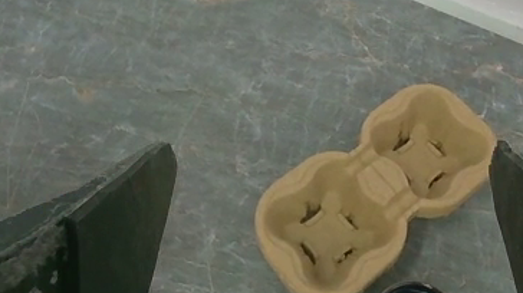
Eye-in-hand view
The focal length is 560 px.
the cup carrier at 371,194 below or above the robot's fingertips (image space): Below
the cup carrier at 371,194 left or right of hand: Right
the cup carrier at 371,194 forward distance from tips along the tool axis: 138 millimetres
